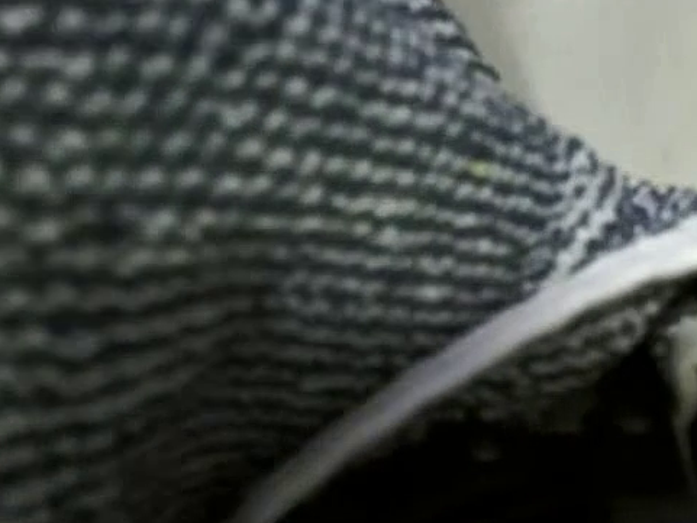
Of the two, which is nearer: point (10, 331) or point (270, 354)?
point (10, 331)

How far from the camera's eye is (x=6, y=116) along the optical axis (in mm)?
76

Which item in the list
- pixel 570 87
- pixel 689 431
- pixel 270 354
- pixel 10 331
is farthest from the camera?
pixel 570 87

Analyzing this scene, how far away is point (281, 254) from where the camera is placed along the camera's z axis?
0.317ft

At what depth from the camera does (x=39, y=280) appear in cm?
8.2

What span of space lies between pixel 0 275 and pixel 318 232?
0.029 meters

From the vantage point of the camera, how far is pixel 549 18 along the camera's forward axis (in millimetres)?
178

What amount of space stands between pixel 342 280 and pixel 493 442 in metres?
0.030

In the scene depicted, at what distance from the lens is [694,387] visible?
0.138 m

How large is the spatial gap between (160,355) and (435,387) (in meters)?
0.035

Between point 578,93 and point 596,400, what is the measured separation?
6.8cm

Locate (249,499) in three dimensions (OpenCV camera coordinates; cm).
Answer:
(-1.0, 2.5, 11.4)

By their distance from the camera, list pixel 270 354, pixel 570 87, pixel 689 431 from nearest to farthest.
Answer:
1. pixel 270 354
2. pixel 689 431
3. pixel 570 87

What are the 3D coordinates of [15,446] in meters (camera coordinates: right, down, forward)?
(-0.026, 0.015, 0.087)

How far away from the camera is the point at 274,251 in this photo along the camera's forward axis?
0.096 metres

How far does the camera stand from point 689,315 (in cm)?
13.5

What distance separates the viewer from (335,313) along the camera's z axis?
0.344ft

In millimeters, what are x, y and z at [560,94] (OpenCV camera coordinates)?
(37, -29, 183)

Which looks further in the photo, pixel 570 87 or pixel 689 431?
pixel 570 87

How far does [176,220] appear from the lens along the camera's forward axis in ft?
0.287

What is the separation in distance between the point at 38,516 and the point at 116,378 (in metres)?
0.013

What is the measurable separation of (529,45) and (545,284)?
70 millimetres
